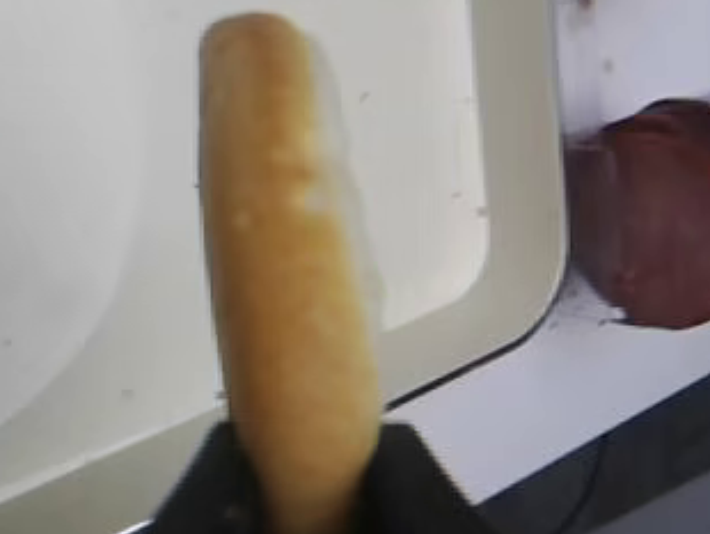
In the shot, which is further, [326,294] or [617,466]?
[617,466]

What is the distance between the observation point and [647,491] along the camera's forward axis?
0.50 metres

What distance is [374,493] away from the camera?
0.10 metres

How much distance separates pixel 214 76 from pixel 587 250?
25.5 cm

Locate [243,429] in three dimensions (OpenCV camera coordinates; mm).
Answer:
(-10, 15, 105)

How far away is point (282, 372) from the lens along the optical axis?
0.331ft

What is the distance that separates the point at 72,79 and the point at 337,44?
7.9cm

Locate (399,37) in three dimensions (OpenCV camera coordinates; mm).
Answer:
(13, -65, 318)

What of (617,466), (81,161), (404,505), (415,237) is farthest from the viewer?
(617,466)

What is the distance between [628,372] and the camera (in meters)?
0.41

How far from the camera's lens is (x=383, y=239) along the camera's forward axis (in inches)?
12.87

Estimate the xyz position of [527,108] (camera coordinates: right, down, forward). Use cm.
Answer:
(5.1, -4.7, 33.3)

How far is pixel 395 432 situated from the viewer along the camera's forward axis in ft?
0.38

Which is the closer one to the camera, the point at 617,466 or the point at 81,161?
the point at 81,161

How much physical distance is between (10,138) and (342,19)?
0.326 feet

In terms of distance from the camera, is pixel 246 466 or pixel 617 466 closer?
pixel 246 466

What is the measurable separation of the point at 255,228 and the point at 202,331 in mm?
194

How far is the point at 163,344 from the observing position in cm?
28.5

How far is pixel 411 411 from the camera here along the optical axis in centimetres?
34.6

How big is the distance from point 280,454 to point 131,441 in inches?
7.47

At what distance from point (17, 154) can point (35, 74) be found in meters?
0.02

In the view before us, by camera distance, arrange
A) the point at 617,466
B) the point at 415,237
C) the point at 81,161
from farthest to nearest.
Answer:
the point at 617,466 > the point at 415,237 > the point at 81,161

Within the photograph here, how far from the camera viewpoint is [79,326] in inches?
10.57
